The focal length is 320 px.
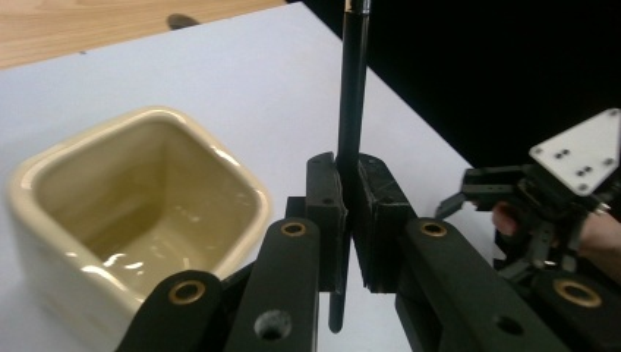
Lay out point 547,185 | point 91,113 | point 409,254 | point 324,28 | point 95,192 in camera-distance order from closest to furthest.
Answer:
point 409,254, point 95,192, point 91,113, point 547,185, point 324,28

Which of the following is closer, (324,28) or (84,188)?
(84,188)

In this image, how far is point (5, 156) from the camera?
20.5 cm

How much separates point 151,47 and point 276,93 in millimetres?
141

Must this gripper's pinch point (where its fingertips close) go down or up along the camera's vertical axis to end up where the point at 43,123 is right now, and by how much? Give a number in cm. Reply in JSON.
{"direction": "up", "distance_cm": 4.0}

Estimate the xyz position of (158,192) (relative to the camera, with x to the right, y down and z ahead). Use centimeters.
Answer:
(-9.7, 1.1, 20.2)

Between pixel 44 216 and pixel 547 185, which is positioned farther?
pixel 547 185

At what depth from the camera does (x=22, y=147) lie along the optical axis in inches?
8.39

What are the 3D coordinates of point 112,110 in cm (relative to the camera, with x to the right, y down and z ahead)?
(-16.5, -5.4, 26.3)

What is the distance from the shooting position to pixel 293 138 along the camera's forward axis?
1.193 feet

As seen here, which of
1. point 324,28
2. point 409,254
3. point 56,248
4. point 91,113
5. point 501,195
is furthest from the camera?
point 324,28

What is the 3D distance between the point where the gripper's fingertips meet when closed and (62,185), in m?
0.115

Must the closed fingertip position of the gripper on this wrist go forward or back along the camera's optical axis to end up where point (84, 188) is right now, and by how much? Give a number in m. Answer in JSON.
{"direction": "forward", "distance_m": 0.034}

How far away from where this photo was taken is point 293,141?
36.2 centimetres

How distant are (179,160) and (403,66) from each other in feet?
1.914

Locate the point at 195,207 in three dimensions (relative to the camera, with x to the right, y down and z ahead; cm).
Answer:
(-7.3, 2.0, 20.2)

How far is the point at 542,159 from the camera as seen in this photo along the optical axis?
11.25 inches

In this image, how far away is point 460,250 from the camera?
6.5cm

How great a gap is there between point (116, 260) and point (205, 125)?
0.145 meters

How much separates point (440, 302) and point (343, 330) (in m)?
0.238

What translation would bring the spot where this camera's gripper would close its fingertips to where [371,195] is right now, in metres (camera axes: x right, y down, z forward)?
(0.006, 0.003, -0.029)

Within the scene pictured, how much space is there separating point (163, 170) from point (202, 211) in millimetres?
34

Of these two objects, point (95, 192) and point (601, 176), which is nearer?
point (95, 192)

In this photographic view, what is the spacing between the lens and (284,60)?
1.433 ft

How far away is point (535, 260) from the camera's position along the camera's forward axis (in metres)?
0.283

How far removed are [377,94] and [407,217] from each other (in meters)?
0.480

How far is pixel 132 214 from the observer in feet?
0.660
